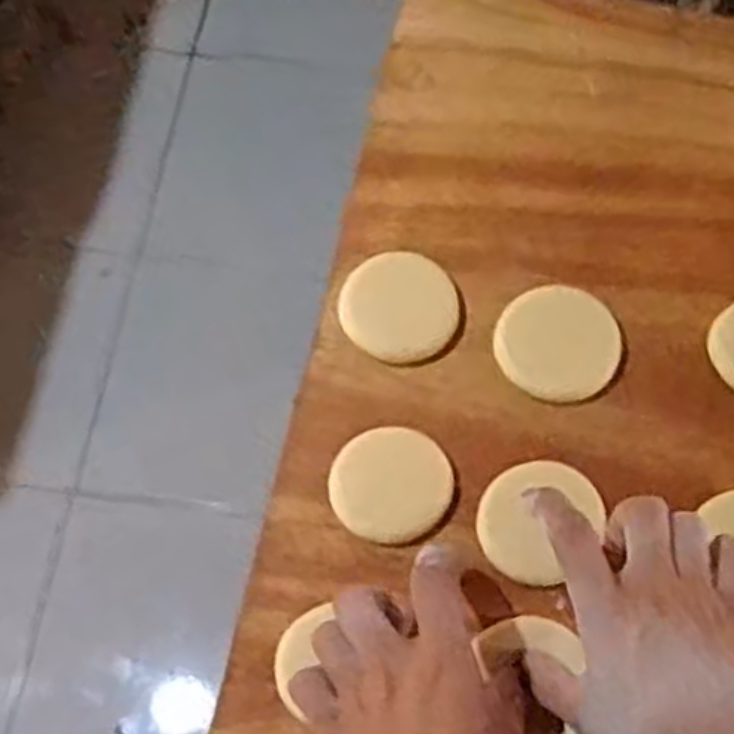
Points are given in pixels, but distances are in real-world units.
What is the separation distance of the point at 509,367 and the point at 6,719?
3.894 ft

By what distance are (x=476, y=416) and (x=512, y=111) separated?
209 mm

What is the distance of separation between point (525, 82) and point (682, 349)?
0.679 feet

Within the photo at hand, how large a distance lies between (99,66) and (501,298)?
1.431 meters

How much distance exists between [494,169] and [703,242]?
137mm

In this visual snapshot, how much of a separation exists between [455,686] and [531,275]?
0.276 meters

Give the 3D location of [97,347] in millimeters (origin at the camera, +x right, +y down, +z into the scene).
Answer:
(-406, -25, 1683)

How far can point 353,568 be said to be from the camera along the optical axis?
563 millimetres

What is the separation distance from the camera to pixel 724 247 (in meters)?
0.640

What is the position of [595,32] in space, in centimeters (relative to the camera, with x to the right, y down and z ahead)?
(15.0, -21.5, 70.1)

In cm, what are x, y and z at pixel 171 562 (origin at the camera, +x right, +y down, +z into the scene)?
(-29.3, 29.9, 161.8)

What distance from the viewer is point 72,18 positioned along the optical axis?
1.830m

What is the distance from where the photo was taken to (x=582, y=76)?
689 millimetres

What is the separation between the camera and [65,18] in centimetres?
181.7

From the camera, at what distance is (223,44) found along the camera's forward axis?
6.458 feet

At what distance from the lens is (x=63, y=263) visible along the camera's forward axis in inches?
70.53

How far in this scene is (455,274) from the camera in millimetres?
637

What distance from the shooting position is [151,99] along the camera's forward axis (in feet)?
6.321
